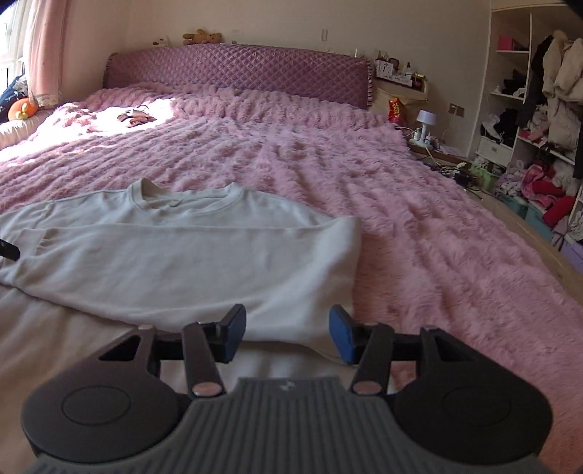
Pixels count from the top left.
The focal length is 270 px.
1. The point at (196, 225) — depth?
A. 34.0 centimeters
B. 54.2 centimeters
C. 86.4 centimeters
A
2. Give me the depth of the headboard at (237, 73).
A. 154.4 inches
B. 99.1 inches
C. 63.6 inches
C
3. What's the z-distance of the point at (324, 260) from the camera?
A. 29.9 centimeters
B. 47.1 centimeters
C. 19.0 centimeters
A
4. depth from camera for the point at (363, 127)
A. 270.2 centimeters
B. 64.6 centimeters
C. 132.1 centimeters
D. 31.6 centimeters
C
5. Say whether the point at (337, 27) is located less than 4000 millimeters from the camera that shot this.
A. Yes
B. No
A
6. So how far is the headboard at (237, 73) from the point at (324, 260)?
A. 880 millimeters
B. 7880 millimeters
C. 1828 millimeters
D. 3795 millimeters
C
